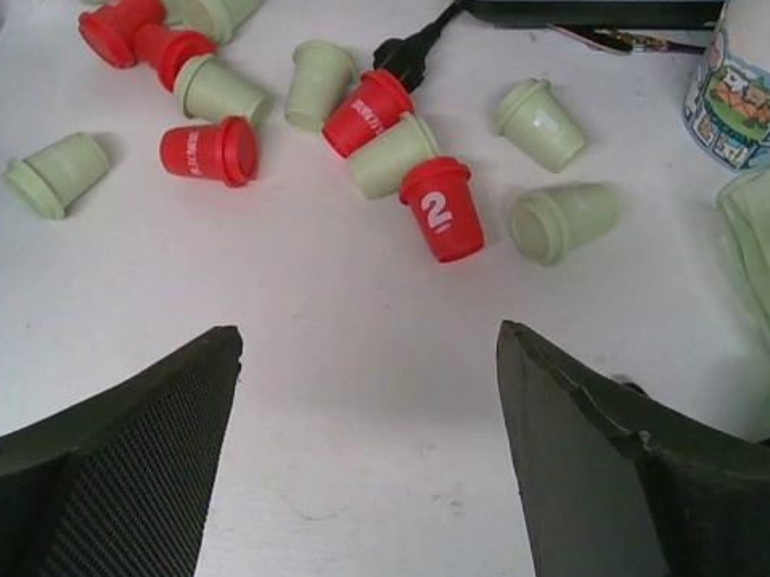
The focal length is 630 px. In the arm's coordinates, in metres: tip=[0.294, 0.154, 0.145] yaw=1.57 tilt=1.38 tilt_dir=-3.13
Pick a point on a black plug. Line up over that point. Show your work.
Black plug: at (401, 55)
Spot straight below the gripper: (378, 463)
Offset right in the picture ≈ 0.015 m
Offset up in the picture ≈ 0.207 m
Picture right, in the arm's axes = (cos(yaw), sin(yaw)) = (cos(1.57), sin(1.57)) = (0.001, 1.000)
Picture up, in the arm's axes = (-sin(yaw), cos(yaw)) = (-1.000, 0.001)
Move = offset right × picture right + offset up × picture up = 0.015 × (0.001, 1.000) + 0.207 × (-1.000, 0.001) = (-0.207, 0.015) m
Goal = tip + move = (0.294, 0.154) + (-0.207, 0.015) = (0.087, 0.169) m
Distance to move = √((-0.207)² + 0.015²) = 0.208 m
Lined up before moving (within 0.02 m)? 0.208 ≥ 0.02, so no
